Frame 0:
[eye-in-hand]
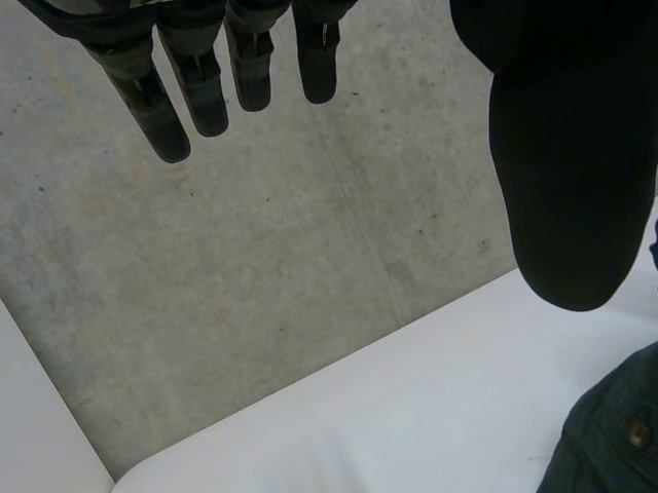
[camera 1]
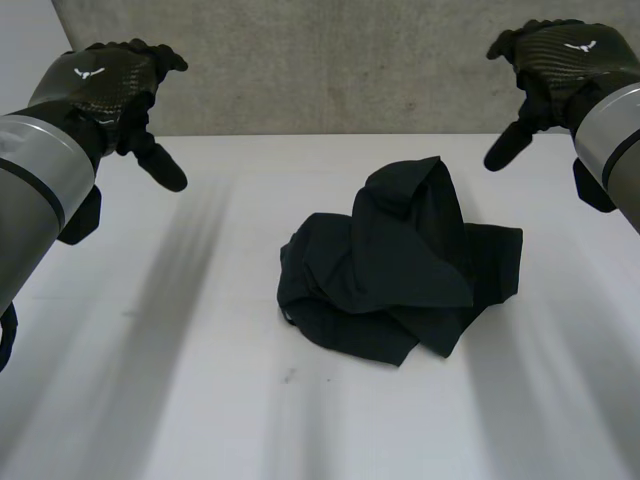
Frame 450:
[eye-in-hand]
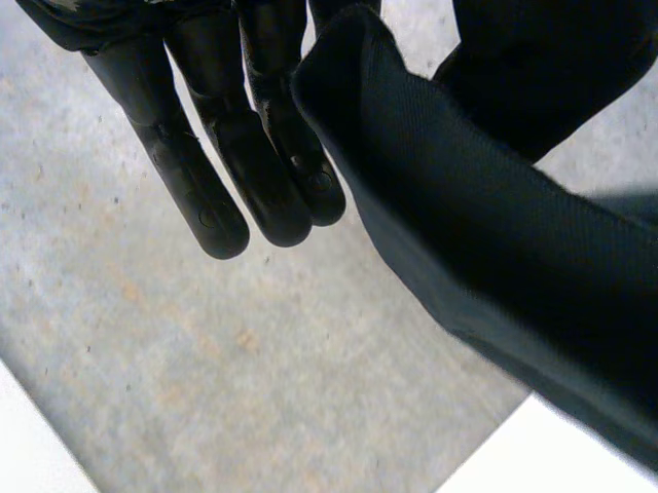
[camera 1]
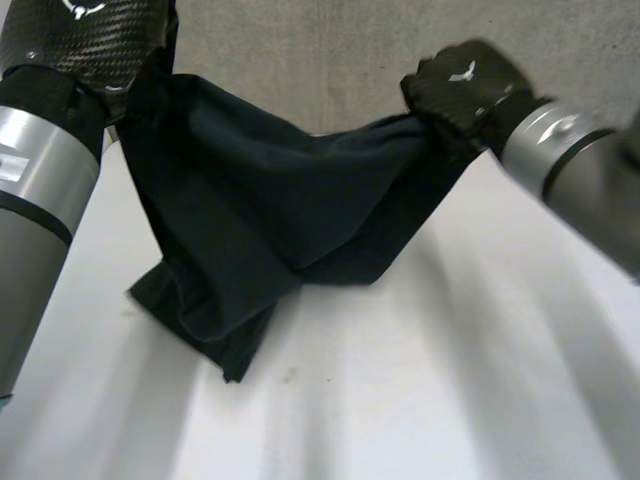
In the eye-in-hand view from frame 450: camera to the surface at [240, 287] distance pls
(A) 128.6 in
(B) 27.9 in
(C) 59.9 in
(B)

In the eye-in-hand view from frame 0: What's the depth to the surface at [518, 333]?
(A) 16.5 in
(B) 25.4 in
(B)

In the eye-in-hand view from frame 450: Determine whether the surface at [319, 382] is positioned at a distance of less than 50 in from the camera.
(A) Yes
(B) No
(A)

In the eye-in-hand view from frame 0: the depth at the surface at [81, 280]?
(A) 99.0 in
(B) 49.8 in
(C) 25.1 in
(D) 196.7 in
(C)

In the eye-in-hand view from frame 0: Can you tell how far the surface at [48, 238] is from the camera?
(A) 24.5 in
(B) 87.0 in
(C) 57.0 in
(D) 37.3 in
(A)

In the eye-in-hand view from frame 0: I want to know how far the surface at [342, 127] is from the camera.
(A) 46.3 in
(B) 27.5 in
(B)

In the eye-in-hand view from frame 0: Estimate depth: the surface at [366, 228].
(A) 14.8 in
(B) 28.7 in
(B)

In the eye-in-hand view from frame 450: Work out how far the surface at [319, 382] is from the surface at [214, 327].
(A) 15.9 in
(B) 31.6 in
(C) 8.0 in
(C)

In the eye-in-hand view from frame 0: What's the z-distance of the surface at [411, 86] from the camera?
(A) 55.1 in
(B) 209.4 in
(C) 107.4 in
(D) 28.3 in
(D)

